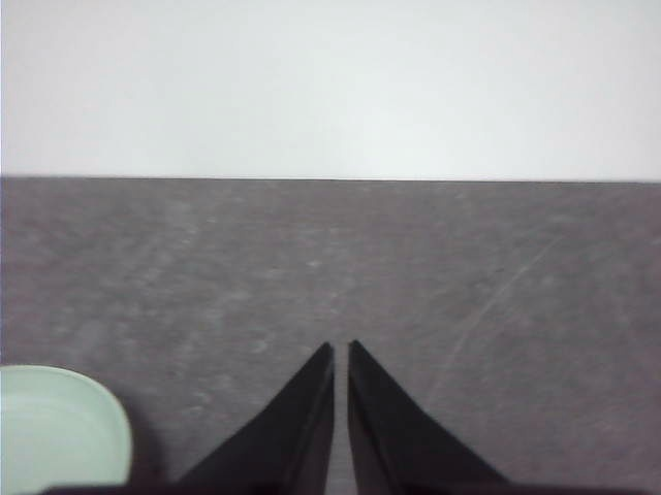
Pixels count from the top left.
Can you measure the green plate at <56, 427> to point <572, 273>? Measure in cm. Number only.
Answer:
44.9
Is it more than 70 centimetres from the camera to the green plate at <56, 427>?
Answer:
no
how much behind point <228, 435> is point <42, 179>
Measure in cm. Number only.
Answer:
44.3
